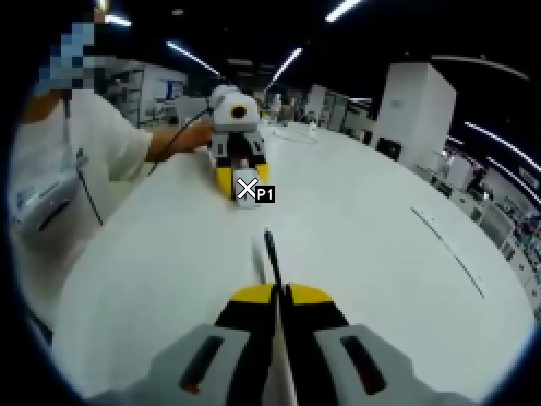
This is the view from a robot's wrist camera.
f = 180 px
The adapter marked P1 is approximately 40 millimetres in width.
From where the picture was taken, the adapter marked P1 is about 223 millimetres away.
